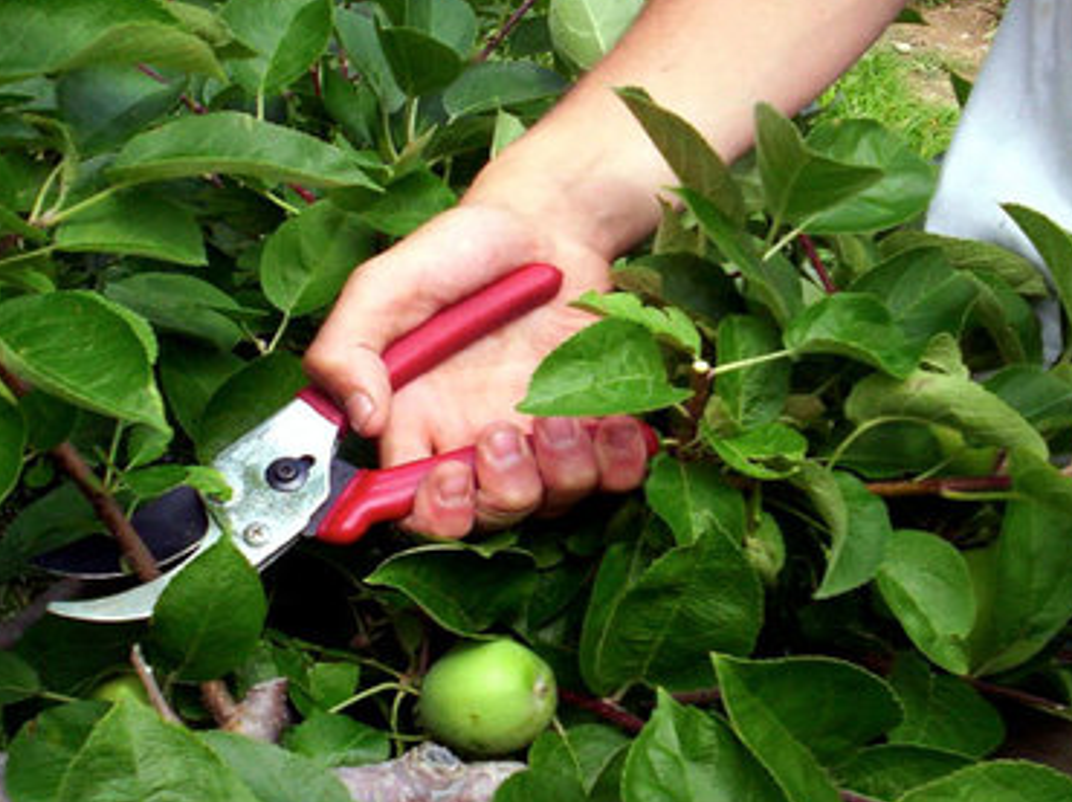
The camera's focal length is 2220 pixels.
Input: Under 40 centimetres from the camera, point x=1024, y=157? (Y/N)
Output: N
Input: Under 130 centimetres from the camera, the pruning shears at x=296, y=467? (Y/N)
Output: Y
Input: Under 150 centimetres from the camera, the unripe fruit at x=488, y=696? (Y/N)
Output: Y
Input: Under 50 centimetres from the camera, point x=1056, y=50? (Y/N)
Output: N
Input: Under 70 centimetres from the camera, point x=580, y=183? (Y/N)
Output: N
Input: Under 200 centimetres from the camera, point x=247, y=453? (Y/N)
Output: Y
